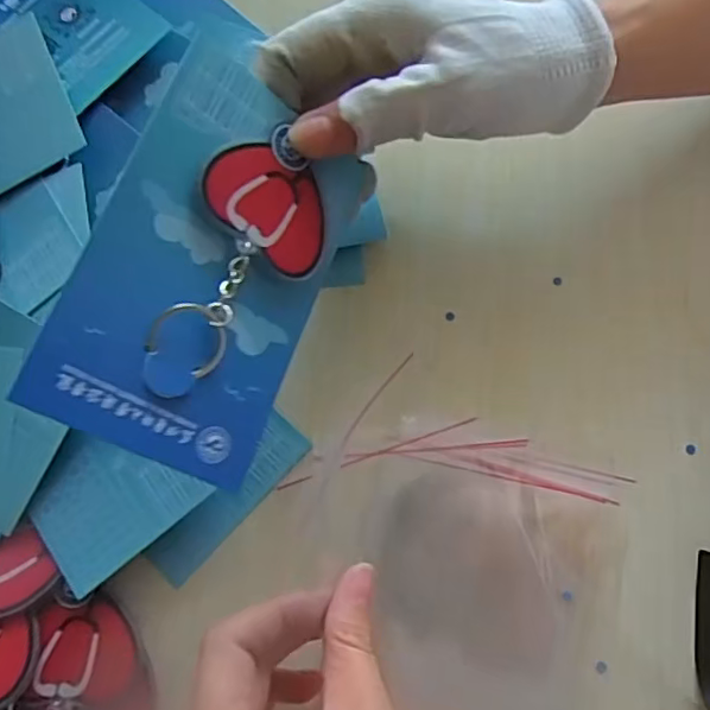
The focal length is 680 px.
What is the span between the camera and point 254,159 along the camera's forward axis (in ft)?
0.771

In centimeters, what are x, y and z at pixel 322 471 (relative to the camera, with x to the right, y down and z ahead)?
(-1.4, 4.9, 28.7)

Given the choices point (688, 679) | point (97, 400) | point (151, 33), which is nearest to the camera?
point (97, 400)

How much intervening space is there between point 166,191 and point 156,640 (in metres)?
0.172

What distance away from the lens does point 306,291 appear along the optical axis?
0.248 meters

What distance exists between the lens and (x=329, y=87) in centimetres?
25.4

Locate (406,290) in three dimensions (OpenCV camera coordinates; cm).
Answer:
(2.3, -2.9, 31.0)

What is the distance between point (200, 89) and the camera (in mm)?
228

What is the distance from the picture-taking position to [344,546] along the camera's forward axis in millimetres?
281

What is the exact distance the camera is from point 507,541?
279mm

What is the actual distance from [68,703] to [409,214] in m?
0.246

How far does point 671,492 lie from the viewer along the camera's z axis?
27.8 cm

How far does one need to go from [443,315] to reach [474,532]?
0.311 ft

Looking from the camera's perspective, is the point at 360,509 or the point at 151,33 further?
the point at 151,33

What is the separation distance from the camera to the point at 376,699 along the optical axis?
0.208 metres

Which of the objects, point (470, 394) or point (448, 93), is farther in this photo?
point (470, 394)

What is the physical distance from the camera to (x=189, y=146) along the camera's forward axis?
22.5 centimetres

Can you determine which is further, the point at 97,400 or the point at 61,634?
the point at 61,634

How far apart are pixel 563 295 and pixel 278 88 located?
0.501 ft

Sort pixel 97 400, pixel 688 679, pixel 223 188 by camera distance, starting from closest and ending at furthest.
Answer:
pixel 97 400 → pixel 223 188 → pixel 688 679

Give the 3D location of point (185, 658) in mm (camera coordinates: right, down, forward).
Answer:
(-65, 117, 265)

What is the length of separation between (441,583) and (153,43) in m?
0.278

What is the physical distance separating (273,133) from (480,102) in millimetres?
73
